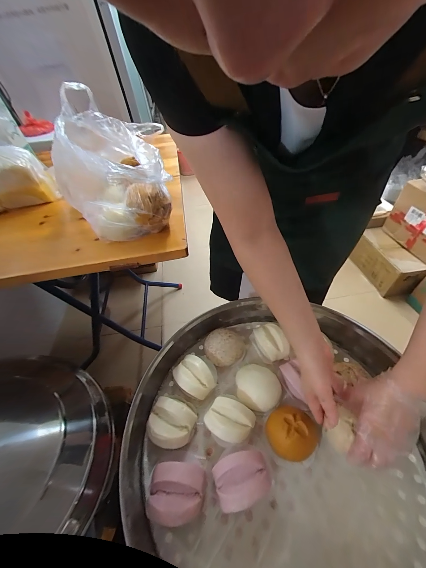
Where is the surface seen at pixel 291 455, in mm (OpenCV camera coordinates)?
(129, 279, 367)

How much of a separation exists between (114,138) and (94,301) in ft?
1.557

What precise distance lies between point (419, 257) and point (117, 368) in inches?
60.64

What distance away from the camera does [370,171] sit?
1.366 feet

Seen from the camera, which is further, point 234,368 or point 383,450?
point 234,368

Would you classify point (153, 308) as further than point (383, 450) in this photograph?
Yes

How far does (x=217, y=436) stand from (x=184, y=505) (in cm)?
10.1

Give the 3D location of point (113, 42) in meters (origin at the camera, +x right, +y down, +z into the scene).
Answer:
(-0.414, -1.010, 0.939)

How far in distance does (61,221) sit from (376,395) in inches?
29.13

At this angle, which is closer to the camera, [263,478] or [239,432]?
[263,478]

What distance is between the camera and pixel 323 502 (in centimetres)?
36.2

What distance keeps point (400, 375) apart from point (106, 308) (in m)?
1.141

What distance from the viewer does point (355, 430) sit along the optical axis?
0.354 metres

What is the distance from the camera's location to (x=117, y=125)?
0.475 m

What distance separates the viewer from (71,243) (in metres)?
0.563

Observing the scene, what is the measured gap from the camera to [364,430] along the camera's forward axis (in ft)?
1.103

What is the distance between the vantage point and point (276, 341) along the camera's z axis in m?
0.499

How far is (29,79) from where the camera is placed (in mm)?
914

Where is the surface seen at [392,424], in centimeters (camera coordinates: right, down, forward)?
(25.5, 20.0, 32.0)

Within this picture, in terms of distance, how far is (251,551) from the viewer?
325mm

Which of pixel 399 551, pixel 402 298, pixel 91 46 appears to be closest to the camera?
pixel 399 551

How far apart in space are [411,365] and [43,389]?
82.8 cm

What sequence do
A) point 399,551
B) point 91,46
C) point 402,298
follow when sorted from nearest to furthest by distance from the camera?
point 399,551 → point 91,46 → point 402,298
